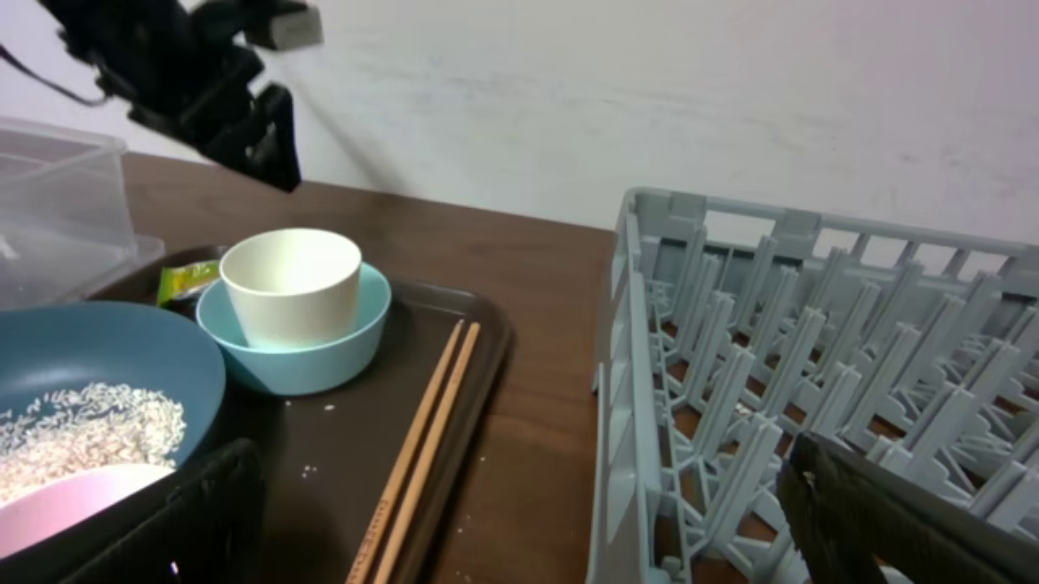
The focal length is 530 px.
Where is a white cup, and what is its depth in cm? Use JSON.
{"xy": [289, 270], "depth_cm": 32.9}
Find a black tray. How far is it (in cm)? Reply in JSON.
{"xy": [344, 440], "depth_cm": 30.5}
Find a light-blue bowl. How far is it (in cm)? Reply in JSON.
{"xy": [280, 372], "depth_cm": 30.0}
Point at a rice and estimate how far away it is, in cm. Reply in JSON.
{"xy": [94, 427], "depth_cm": 28.6}
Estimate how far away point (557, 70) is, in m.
0.546
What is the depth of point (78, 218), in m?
0.386
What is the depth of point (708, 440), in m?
0.298
